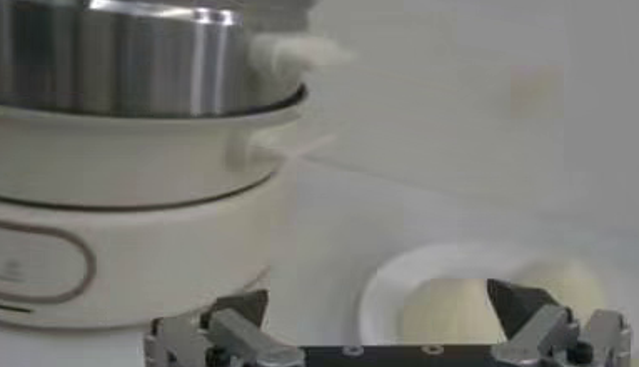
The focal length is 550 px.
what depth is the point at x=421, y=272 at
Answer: About 46.2 cm.
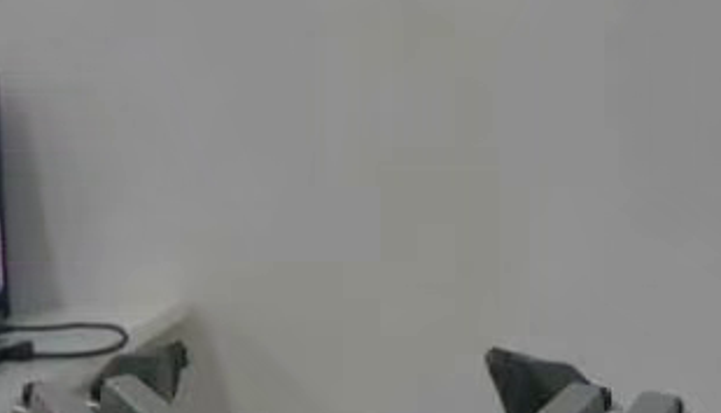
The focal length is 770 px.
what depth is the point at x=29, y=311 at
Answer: About 81.3 cm.
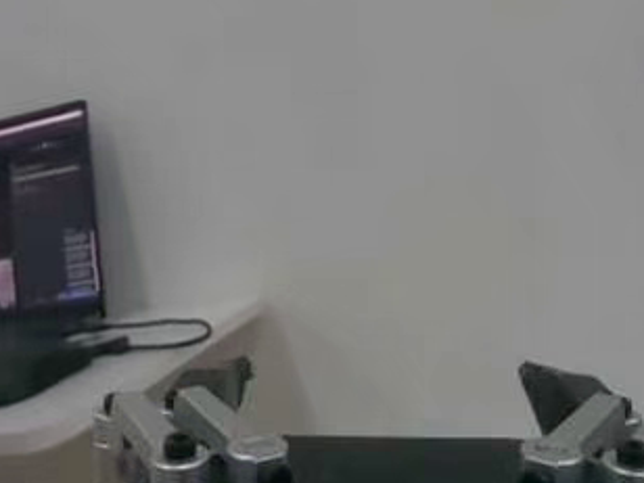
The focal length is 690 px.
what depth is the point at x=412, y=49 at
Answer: About 70.2 cm.
